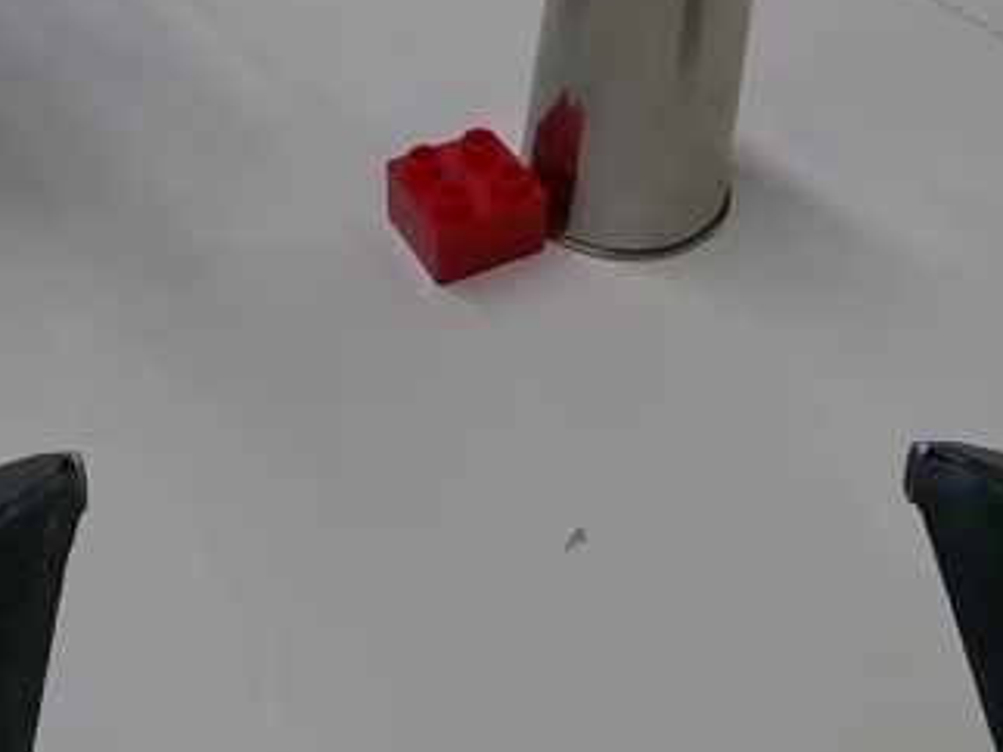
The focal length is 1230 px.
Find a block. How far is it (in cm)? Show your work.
Pixel: (467, 206)
Endpoints: (396, 228), (536, 178)
Span in pixels = √((536 − 396)² + (228 − 178)²) = 149 px
Actual span ≈ 3.8 cm
Distance from the camera = focal length × actual span / span in pixels = 1230 × 3.8 / 149 = 31.4 cm
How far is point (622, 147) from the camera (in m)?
0.292
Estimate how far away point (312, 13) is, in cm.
39.0
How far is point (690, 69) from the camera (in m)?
0.280
